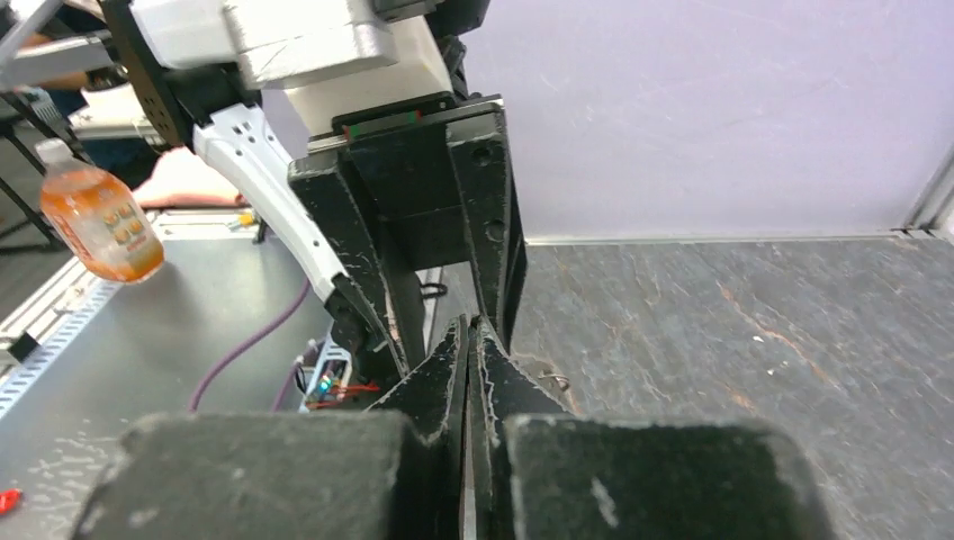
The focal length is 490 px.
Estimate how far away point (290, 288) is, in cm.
67.2
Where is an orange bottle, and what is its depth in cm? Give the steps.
Position in the image: (99, 223)
Edges: (60, 236), (125, 184)
Size in pixels = √((125 - 60)² + (236 - 184)²) = 83 px
True size ≈ 10.5 cm
Depth = focal length × true size / size in pixels = 490 × 10.5 / 83 = 62.0 cm
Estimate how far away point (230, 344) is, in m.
0.597
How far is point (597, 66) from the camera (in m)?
0.625
